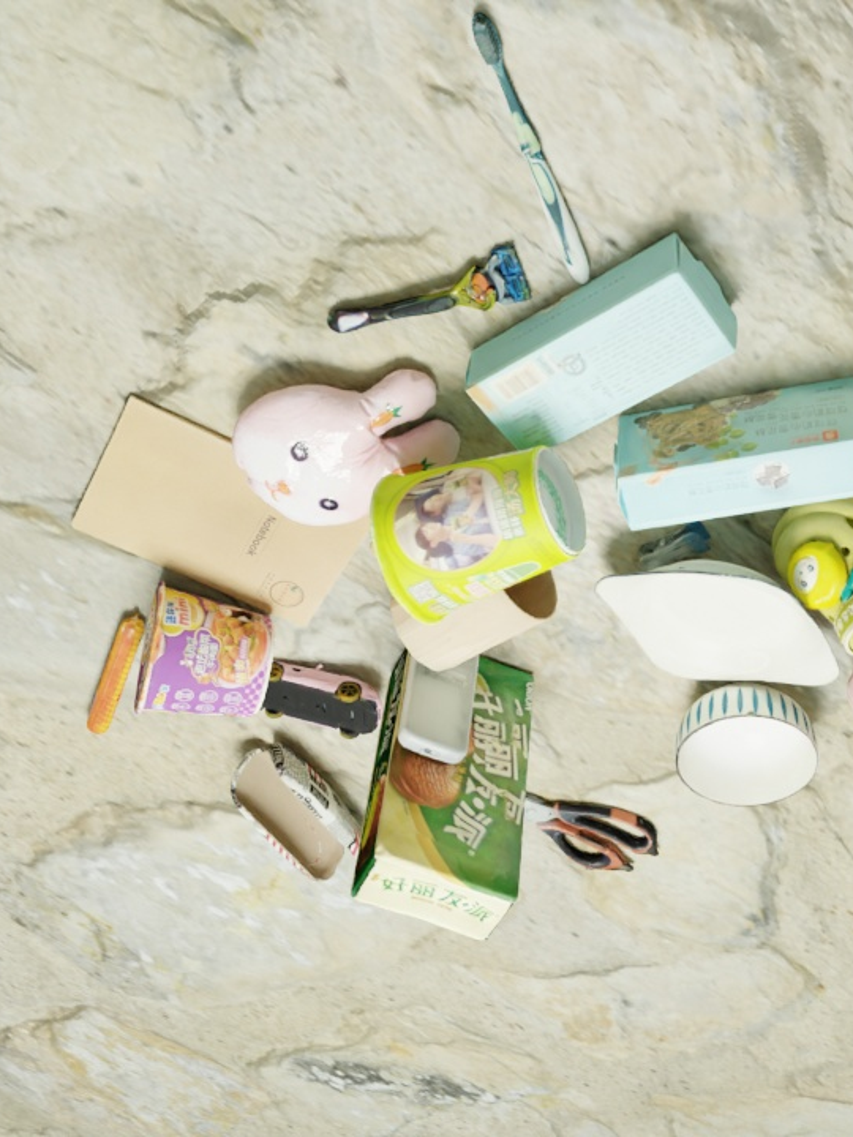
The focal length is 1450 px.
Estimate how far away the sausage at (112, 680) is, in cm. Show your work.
Edges: (138, 611), (95, 734)
Real span across the line of sight ≈ 11.4 cm
Apparent span = √((138 − 95)² + (734 − 611)²) = 130 px
Distance from the camera = focal length × real span ÷ apparent span = 1450 × 11.4 ÷ 130 = 127.2 cm
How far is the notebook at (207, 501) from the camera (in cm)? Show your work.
Edges: (98, 458), (344, 569)
Real span across the line of sight ≈ 21.2 cm
Apparent span = √((344 − 98)² + (569 − 458)²) = 270 px
Distance from the camera = focal length × real span ÷ apparent span = 1450 × 21.2 ÷ 270 = 113.9 cm
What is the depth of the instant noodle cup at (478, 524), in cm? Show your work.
Edges: (375, 553), (584, 513)
Real span across the line of sight ≈ 14.7 cm
Apparent span = √((584 − 375)² + (553 − 513)²) = 213 px
Distance from the camera = focal length × real span ÷ apparent span = 1450 × 14.7 ÷ 213 = 100.1 cm
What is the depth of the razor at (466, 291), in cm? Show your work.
Edges: (327, 321), (525, 270)
Real span across the line of sight ≈ 13.8 cm
Apparent span = √((525 − 327)² + (321 − 270)²) = 204 px
Distance from the camera = focal length × real span ÷ apparent span = 1450 × 13.8 ÷ 204 = 98.1 cm
